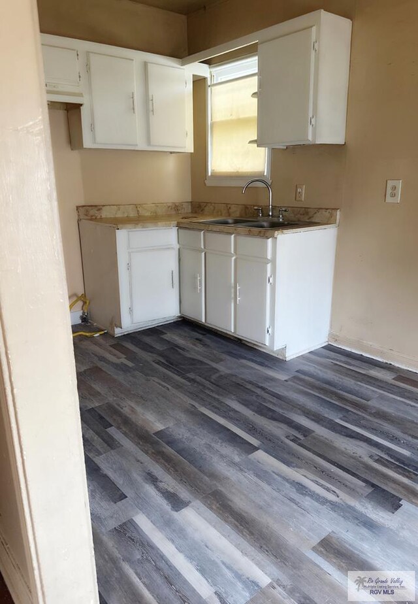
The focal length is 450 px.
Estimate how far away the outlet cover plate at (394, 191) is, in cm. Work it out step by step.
Edges: (394, 179), (392, 203)
True size ≈ 14.7 cm
Apparent size = √((394 − 392)² + (203 − 179)²) = 24 px
Distance from the camera = focal length × true size ÷ apparent size = 450 × 14.7 ÷ 24 = 275.6 cm
